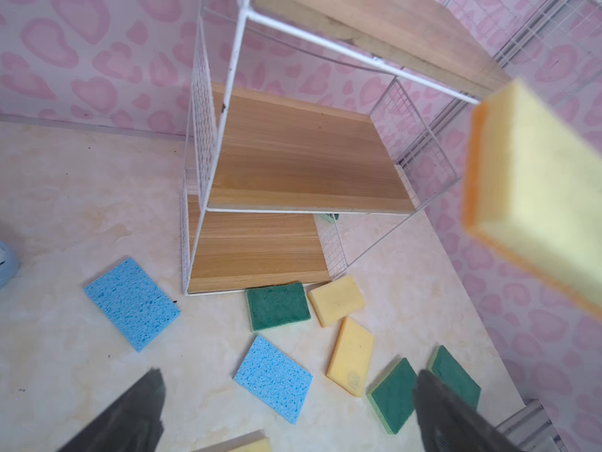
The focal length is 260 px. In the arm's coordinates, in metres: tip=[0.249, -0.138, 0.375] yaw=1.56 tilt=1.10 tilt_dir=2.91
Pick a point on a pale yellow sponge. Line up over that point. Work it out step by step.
Pale yellow sponge: pixel (554, 211)
Spot straight below the gripper: (188, 409)
Gap right in the image ≈ 0.085 m
Gap up in the image ≈ 0.053 m
Image right, in the arm's axes = (cos(yaw), sin(yaw)) = (cos(1.56), sin(1.56)) = (0.011, 1.000)
Image up, in the arm's axes = (-sin(yaw), cos(yaw)) = (-1.000, 0.011)
Move = gap right × image right + gap up × image up = 0.085 × (0.011, 1.000) + 0.053 × (-1.000, 0.011) = (-0.052, 0.086) m
Target = tip + move = (0.249, -0.138) + (-0.052, 0.086) = (0.197, -0.052) m
Length of the move = √((-0.052)² + 0.086²) = 0.100 m
Lined up before moving (within 0.02 m)? 0.100 ≥ 0.02, so no
